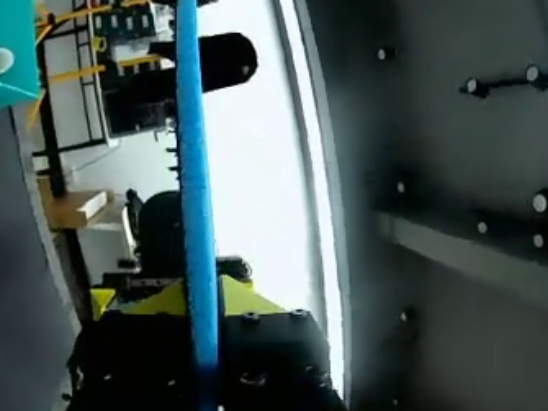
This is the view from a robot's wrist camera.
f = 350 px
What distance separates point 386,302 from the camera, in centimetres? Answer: 370.9cm
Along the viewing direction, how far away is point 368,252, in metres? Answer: 3.532m
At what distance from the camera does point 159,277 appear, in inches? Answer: 12.3in
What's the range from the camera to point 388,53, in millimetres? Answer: 2885mm
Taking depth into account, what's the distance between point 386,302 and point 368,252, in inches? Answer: 27.5in
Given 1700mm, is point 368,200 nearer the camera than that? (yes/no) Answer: No
